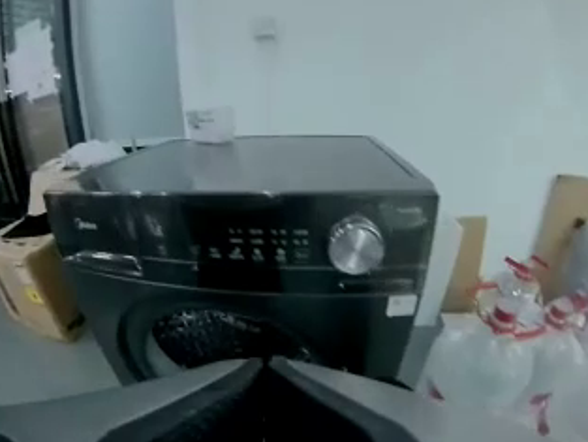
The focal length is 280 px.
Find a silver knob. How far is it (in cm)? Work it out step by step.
Location: (354, 243)
Edge pixels: (355, 213), (355, 275)
Size in the image = 275 - 213 = 62 px
Real size ≈ 7.5 cm
Distance = focal length * real size / size in the image = 280 * 7.5 / 62 = 33.9 cm
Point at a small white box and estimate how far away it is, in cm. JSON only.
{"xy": [209, 123], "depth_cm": 68.8}
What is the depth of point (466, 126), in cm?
103.6
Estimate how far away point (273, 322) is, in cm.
39.7
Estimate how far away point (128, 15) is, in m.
1.34
